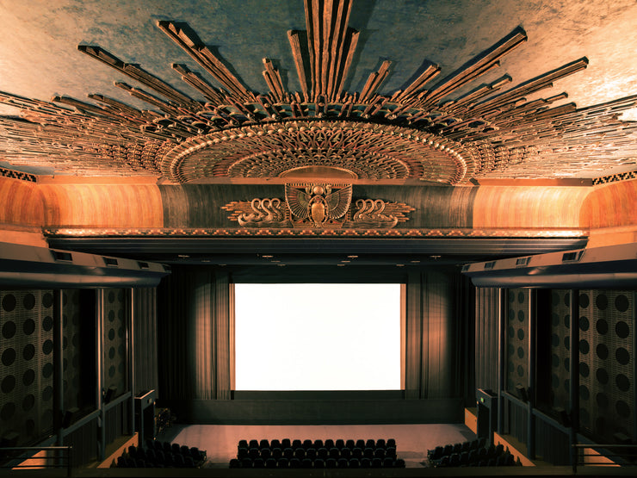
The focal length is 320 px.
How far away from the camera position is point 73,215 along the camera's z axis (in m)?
5.63

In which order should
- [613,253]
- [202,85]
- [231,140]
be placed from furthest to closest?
[613,253] → [231,140] → [202,85]

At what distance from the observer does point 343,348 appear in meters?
11.3

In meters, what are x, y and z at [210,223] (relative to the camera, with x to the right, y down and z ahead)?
(-1.85, -0.26, 5.52)

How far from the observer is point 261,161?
3.02m

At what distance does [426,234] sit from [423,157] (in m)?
2.99

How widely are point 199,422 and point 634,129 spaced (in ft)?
41.6

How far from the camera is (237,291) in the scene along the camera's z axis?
11.2 m

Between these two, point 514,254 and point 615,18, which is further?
point 514,254

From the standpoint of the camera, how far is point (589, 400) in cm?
618

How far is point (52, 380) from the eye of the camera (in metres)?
6.53

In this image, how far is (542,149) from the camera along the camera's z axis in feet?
10.2

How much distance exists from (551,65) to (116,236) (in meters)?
6.24

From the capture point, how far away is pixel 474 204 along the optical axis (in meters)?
5.55

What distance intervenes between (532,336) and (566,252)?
342cm

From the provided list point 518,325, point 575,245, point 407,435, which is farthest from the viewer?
point 407,435

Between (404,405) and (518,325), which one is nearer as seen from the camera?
(518,325)

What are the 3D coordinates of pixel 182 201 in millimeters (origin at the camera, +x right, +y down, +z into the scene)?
(-2281, -637, 5430)

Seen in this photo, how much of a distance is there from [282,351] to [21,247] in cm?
844

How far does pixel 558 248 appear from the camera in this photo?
19.5ft

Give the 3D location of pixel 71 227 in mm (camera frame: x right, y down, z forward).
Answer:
(-4331, -196, 5648)

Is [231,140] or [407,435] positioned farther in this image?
[407,435]

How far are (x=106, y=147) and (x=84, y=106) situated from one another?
2.82ft
